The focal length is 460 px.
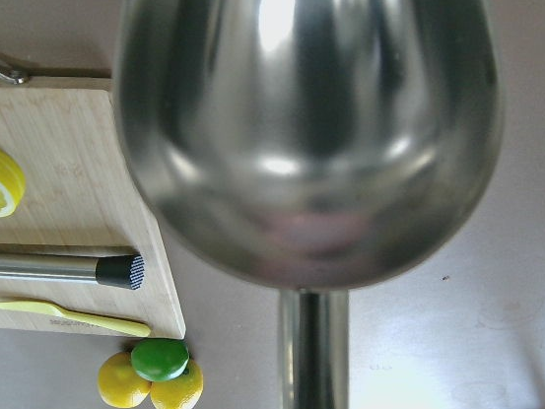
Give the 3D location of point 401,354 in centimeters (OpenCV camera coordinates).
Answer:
(15.4, 17.9, 54.7)

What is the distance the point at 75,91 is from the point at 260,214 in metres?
0.223

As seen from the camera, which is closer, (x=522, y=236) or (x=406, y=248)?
(x=406, y=248)

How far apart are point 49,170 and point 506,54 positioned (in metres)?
0.331

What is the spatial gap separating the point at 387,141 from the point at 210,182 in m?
0.056

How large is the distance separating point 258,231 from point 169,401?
0.497 metres

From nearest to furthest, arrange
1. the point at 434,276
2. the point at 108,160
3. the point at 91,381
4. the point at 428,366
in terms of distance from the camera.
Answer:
1. the point at 108,160
2. the point at 434,276
3. the point at 428,366
4. the point at 91,381

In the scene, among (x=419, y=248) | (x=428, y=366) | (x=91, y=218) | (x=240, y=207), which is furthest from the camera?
(x=428, y=366)

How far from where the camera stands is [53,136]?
32.8 centimetres

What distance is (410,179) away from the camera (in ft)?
0.477

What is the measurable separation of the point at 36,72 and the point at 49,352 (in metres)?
0.440

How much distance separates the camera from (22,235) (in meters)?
0.410

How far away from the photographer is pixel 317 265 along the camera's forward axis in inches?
5.27

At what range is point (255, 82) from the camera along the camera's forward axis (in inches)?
5.44

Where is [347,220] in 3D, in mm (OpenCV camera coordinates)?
(22, 5, 136)

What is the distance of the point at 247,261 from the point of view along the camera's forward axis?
139 mm

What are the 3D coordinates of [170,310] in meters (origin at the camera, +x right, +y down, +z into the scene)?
(-0.109, 0.114, 0.486)

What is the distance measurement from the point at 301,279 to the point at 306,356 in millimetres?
23

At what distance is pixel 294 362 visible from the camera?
11.8 cm

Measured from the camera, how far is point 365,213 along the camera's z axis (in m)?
0.138

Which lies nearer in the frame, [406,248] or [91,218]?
[406,248]

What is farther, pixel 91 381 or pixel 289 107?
pixel 91 381

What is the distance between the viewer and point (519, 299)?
1.491 ft
